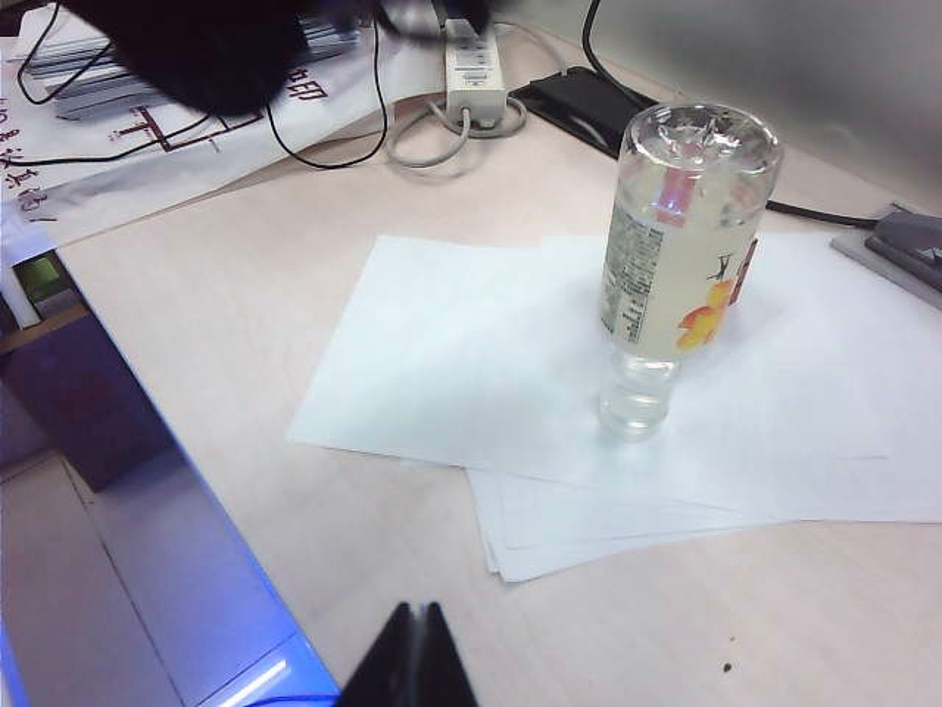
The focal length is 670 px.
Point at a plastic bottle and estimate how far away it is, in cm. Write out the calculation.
Location: (679, 249)
Endpoints: (604, 255), (736, 288)
Apparent size = sqrt((736 - 604)^2 + (288 - 255)^2) = 136 px
Actual size ≈ 6.3 cm
Distance = focal length * actual size / apparent size = 670 * 6.3 / 136 = 31.0 cm
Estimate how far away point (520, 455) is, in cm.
41.3
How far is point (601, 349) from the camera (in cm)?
47.1
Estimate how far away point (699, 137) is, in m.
0.281
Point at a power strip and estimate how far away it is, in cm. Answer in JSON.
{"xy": [477, 68], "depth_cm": 67.3}
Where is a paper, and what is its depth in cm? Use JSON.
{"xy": [471, 354], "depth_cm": 47.0}
